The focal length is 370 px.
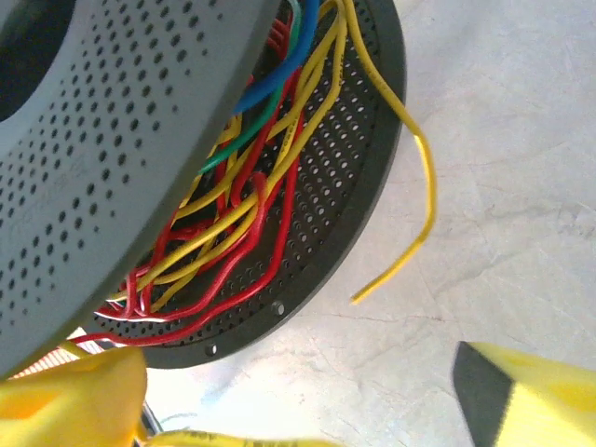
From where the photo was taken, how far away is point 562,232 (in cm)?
21.8

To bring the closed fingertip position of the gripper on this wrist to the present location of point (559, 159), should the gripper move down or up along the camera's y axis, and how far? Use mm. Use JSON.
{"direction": "up", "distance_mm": 76}

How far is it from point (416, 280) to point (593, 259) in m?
0.111

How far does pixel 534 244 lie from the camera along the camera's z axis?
22.8 centimetres

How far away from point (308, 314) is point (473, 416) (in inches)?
11.19

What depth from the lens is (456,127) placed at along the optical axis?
0.292m

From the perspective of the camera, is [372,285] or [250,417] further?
[250,417]

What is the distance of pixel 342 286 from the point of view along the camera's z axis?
340mm

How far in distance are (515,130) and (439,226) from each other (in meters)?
0.085

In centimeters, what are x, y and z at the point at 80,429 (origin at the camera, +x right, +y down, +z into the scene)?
(-4.0, 3.8, 6.8)

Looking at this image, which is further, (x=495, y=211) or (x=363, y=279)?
(x=363, y=279)

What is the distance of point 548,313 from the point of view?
0.698 ft

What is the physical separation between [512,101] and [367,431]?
0.270m

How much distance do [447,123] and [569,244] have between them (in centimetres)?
13.3

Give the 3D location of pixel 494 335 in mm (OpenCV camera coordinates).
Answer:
(128, 71, 231)

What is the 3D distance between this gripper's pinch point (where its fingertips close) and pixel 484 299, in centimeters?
19.5

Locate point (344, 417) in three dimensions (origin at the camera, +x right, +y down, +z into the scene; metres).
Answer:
(0.042, 0.159, 0.300)

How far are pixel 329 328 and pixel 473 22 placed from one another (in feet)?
0.964

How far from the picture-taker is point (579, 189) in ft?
0.712

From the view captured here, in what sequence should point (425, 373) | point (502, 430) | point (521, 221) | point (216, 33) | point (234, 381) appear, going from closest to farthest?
point (502, 430)
point (216, 33)
point (521, 221)
point (425, 373)
point (234, 381)

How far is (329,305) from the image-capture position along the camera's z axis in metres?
0.346

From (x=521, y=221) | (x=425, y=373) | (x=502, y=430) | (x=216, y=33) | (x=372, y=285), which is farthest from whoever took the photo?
(x=372, y=285)

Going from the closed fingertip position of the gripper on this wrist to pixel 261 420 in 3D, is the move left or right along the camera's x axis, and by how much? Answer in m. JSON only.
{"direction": "left", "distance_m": 0.035}

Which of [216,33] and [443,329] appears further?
[443,329]

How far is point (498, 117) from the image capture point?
0.268 metres

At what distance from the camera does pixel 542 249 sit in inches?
8.81

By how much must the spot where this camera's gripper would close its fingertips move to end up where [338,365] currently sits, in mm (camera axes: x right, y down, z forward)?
(38, 88, 226)
